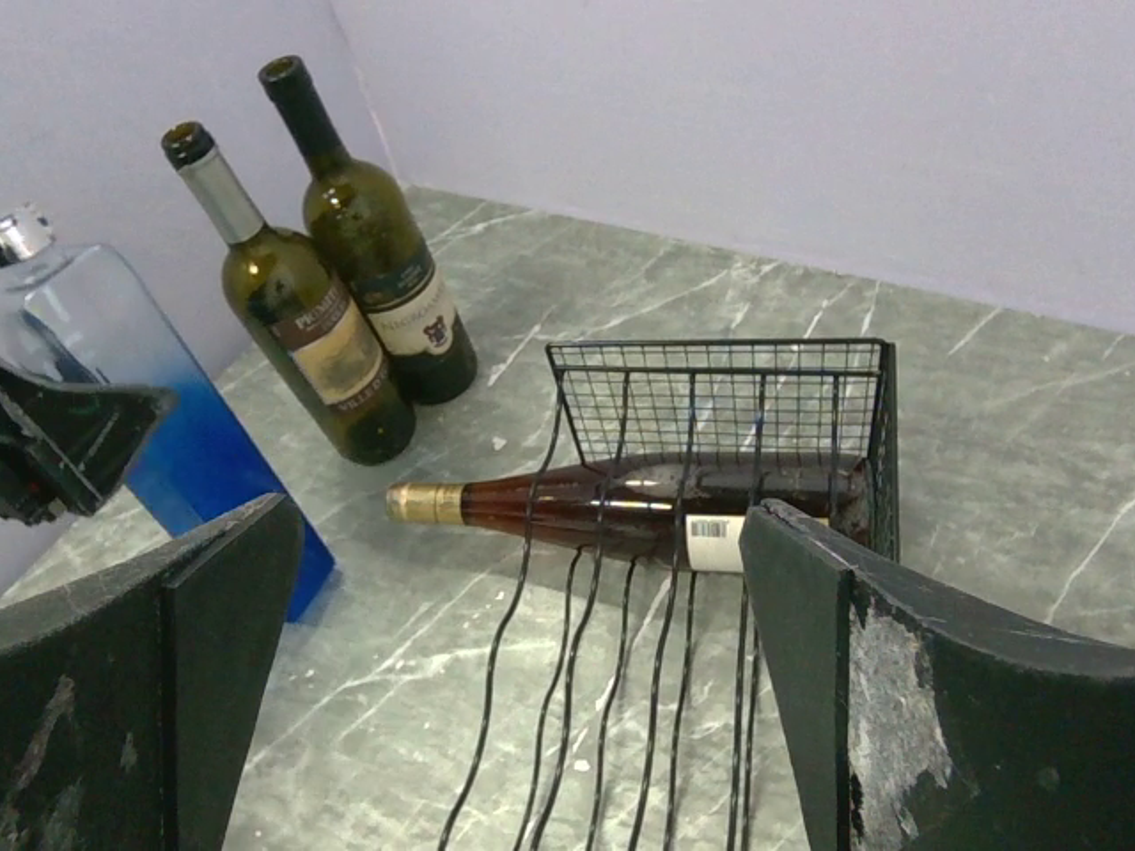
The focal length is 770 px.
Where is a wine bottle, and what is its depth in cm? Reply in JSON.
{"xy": [626, 506], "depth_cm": 47.9}
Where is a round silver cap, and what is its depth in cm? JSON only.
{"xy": [11, 238], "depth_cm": 37.2}
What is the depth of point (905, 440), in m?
0.540
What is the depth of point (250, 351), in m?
0.777
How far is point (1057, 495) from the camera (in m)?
0.489
